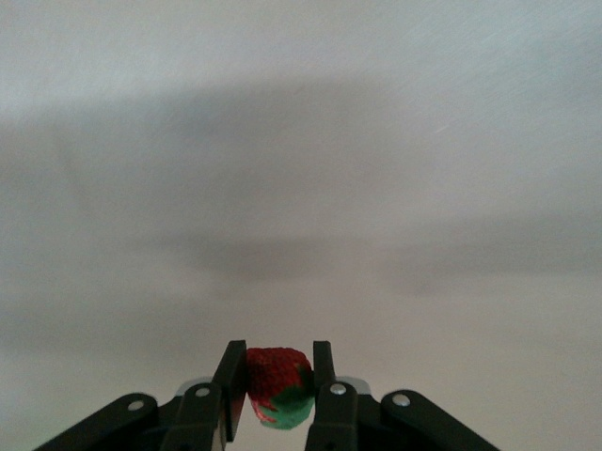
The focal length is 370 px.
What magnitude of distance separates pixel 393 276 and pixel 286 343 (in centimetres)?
10.6

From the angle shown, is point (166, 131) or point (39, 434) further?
point (39, 434)

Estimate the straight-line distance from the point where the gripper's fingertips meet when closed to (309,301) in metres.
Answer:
0.12

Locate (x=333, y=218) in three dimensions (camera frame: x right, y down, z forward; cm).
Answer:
(2.1, -0.6, 25.4)

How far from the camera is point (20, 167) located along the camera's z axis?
27.7 cm

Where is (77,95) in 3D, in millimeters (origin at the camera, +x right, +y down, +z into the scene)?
(-156, -91, 249)

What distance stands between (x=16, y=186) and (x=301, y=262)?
0.23m

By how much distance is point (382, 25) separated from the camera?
0.20m

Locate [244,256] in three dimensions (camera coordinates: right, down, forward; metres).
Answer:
(-0.045, 0.022, 0.276)

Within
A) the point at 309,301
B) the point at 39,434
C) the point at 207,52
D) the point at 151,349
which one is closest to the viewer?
the point at 207,52

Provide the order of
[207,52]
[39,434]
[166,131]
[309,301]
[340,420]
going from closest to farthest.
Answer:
[340,420] < [207,52] < [166,131] < [309,301] < [39,434]

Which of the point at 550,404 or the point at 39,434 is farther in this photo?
the point at 39,434

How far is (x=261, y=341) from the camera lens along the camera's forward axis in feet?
1.00

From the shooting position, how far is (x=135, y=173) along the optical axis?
26.4cm

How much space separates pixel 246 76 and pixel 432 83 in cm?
11.2

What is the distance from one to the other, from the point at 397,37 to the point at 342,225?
121mm

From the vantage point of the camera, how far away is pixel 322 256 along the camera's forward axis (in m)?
0.27

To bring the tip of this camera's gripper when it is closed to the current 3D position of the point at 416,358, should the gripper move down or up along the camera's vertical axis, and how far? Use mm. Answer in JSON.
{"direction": "down", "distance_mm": 45}

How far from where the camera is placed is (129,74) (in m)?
0.24

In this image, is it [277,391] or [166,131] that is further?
[166,131]

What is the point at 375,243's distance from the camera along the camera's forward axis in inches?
10.07

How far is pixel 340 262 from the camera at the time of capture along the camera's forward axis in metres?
0.27

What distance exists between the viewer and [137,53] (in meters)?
0.23

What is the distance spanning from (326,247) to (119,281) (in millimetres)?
179

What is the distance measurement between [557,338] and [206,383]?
10.23 inches

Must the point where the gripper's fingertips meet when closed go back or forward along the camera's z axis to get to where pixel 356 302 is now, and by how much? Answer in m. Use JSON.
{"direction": "forward", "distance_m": 0.112}

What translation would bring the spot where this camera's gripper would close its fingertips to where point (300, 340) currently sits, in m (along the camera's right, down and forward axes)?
(0.008, 0.033, 0.133)
